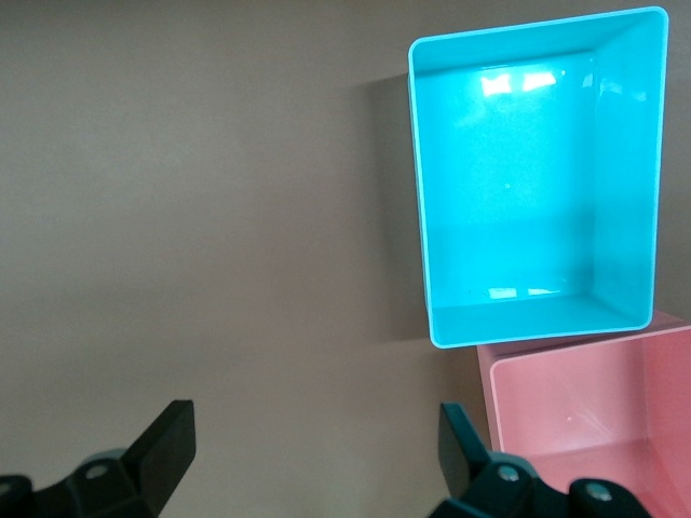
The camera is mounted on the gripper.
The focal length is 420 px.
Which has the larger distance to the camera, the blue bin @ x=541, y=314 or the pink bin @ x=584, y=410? the pink bin
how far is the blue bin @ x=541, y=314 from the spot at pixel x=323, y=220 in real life 290 millimeters
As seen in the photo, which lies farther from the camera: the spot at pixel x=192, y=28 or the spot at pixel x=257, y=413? the spot at pixel x=257, y=413
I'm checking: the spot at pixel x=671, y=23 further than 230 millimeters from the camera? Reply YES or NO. YES
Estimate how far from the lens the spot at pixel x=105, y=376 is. 587 millimeters
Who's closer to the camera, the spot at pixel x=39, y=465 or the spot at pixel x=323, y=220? the spot at pixel x=323, y=220
